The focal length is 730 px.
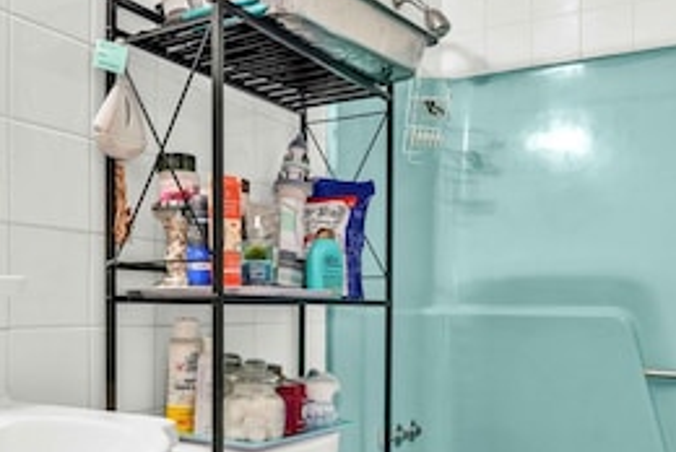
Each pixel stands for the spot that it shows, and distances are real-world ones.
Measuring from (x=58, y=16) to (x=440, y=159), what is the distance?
1.39m

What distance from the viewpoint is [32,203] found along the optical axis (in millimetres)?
1048

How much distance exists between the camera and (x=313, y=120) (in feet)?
5.84

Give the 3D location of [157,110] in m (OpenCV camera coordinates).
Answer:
(-0.31, -0.19, 1.29)

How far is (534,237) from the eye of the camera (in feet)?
7.14

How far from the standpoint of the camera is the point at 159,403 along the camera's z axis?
4.06 ft

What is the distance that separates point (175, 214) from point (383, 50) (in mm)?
514

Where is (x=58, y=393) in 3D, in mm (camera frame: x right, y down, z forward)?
(-416, 252, 1059)

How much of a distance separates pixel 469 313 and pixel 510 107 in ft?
2.07

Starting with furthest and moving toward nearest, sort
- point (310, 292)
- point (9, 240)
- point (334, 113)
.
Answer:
point (334, 113) → point (310, 292) → point (9, 240)

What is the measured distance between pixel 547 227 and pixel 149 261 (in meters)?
1.34

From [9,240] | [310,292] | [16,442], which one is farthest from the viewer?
[310,292]

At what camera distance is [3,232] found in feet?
3.29

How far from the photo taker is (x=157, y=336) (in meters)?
1.25

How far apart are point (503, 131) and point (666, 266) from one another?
2.02 feet

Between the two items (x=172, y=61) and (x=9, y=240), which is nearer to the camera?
(x=9, y=240)

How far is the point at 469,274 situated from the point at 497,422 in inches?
17.9

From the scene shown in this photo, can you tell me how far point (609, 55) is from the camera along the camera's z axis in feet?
7.15

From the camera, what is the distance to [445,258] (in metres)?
2.28

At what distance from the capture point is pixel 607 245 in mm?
2091

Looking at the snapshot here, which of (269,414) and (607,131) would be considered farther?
(607,131)

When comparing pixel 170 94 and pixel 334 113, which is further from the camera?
pixel 334 113

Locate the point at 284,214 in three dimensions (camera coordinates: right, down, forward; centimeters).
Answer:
(-10, -1, 134)
